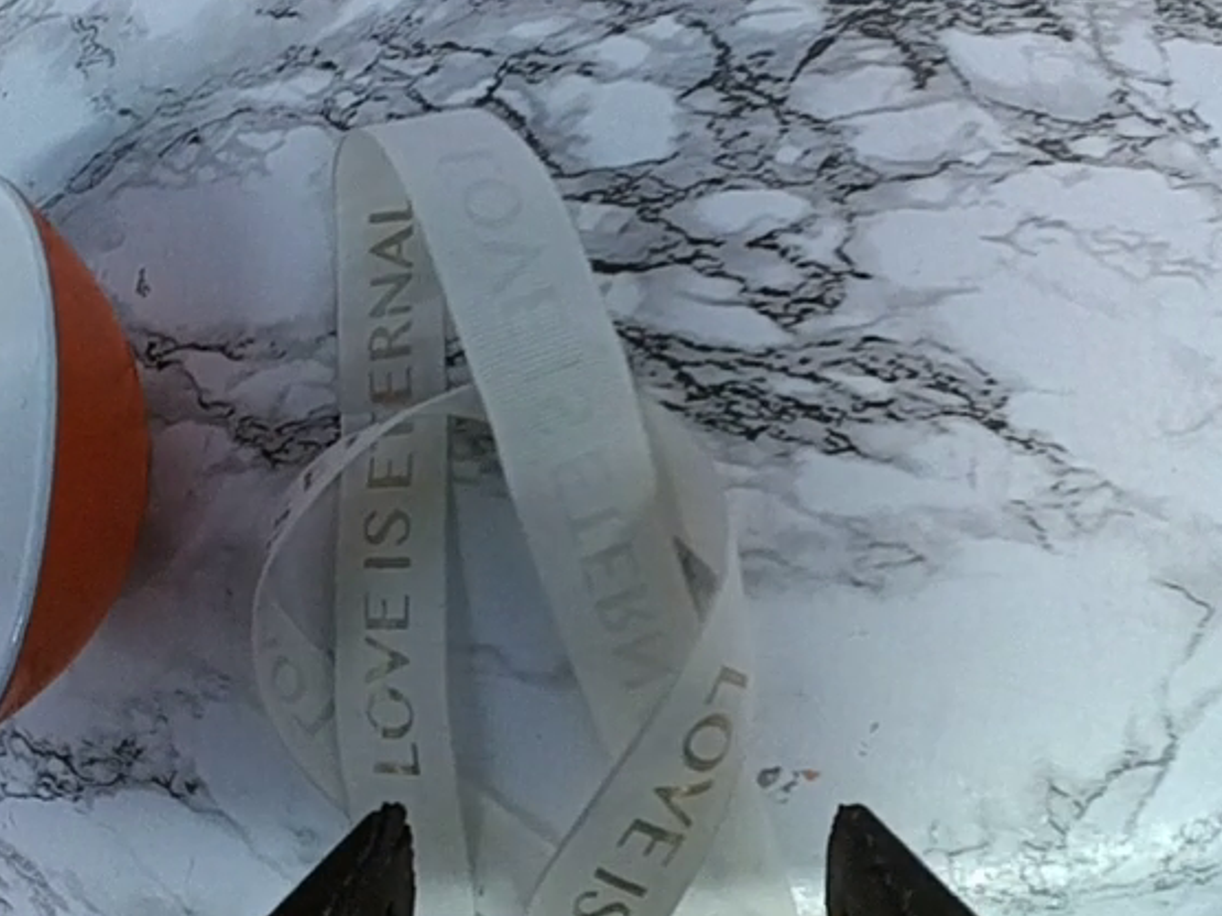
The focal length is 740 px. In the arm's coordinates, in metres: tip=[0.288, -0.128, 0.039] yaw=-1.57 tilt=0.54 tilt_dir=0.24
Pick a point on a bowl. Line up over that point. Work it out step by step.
Bowl: pixel (20, 448)
Where the gripper would land: (627, 821)
Gap right in the picture ≈ -0.091 m
Gap up in the picture ≈ 0.057 m
Picture right, in the arm's axes = (cos(yaw), sin(yaw)) = (cos(-1.57), sin(-1.57)) = (0.001, -1.000)
Picture up, in the arm's axes = (-sin(yaw), cos(yaw)) = (1.000, 0.001)
Move = gap right × picture right + gap up × picture up = -0.091 × (0.001, -1.000) + 0.057 × (1.000, 0.001) = (0.057, 0.091) m
Goal = tip + move = (0.288, -0.128) + (0.057, 0.091) = (0.345, -0.037) m
Distance to move = √(0.057² + 0.091²) = 0.107 m
Lined up to begin with (within 0.02 m)? 0.107 ≥ 0.02, so no
